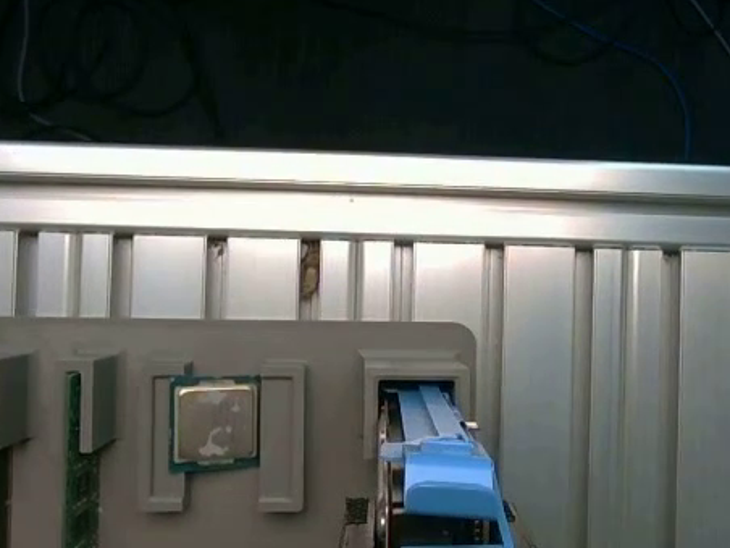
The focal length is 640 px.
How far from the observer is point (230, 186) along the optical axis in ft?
0.921

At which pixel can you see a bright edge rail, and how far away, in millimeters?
[401, 180], 279 millimeters

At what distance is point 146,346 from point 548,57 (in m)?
1.038

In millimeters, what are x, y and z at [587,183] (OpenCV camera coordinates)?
(99, -40, 278)

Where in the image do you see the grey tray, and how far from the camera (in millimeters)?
(47,343), 269 millimeters

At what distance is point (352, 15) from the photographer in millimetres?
1122

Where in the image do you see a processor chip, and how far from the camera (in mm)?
(215,421), 259 mm

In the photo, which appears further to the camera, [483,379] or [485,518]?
[483,379]

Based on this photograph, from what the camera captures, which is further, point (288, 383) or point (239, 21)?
point (239, 21)

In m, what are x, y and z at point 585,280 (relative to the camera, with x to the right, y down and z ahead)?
(0.098, 0.003, 0.280)

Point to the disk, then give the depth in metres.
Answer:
[449, 531], 0.125 metres

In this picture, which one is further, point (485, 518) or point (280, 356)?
point (280, 356)

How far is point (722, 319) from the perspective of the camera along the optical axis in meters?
0.278

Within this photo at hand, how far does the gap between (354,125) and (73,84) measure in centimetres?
49.0

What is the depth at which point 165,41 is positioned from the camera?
1125 mm

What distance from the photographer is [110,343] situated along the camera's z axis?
0.881 ft

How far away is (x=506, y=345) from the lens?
0.278 meters

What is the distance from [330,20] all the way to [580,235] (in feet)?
3.141

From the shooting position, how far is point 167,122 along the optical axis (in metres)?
1.123

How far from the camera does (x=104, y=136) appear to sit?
112.5 cm

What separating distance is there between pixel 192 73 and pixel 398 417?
41.31 inches
